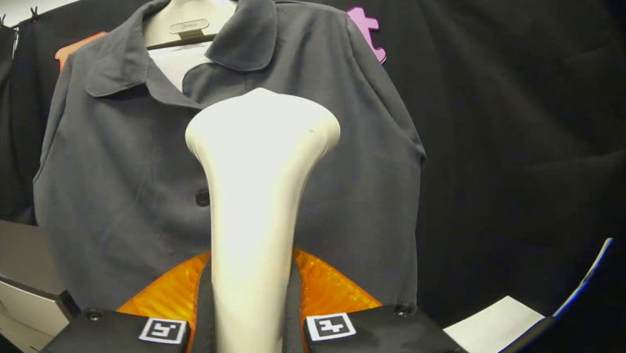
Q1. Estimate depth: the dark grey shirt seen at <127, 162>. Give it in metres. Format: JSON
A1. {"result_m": 0.223}

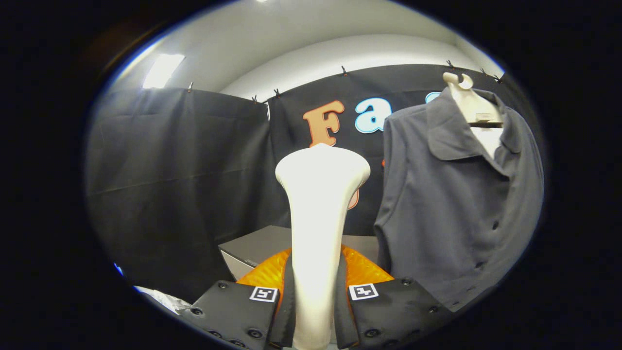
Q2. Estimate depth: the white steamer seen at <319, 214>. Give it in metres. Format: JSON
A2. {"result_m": 0.116}

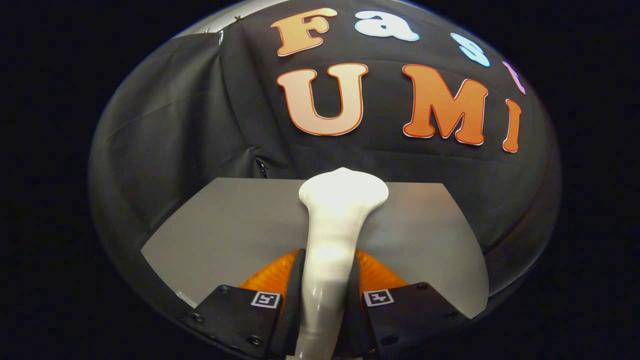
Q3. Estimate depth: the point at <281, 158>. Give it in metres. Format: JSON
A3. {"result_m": 0.741}

